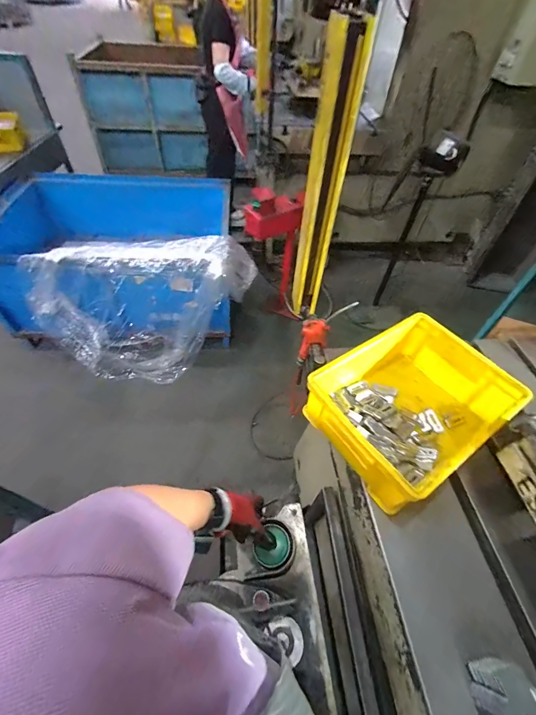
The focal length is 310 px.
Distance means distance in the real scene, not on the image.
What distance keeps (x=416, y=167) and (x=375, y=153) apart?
1.787 feet

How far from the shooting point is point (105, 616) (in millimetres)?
158

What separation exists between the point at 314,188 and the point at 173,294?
125.9 centimetres

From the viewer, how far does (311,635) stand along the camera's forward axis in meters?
0.532

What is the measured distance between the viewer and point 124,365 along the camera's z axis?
6.149 feet

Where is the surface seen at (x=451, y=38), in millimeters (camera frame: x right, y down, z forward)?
(893, -1548, 1507)

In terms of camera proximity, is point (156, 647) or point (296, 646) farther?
point (296, 646)

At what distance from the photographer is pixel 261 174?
2250mm

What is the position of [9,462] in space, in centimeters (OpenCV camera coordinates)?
(-140.5, 57.0, 168.3)

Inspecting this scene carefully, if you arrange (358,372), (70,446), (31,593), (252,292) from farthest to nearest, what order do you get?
1. (252,292)
2. (70,446)
3. (358,372)
4. (31,593)

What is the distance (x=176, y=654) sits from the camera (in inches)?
6.79

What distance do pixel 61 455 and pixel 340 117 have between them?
2.081 metres

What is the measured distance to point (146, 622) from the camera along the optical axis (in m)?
0.169

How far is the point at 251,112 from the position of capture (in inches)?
84.92

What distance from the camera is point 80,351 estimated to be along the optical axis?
1832 millimetres

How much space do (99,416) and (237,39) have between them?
97.34 inches

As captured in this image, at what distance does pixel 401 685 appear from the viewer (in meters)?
0.472

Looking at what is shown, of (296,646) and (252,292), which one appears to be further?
(252,292)

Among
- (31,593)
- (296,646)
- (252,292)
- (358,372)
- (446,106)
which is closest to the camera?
(31,593)

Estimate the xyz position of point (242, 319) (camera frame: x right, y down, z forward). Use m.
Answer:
(-0.216, -0.323, 2.666)

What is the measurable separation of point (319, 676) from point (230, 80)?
108.69 inches

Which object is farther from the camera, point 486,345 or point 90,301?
point 90,301

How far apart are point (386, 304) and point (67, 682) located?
245.7cm
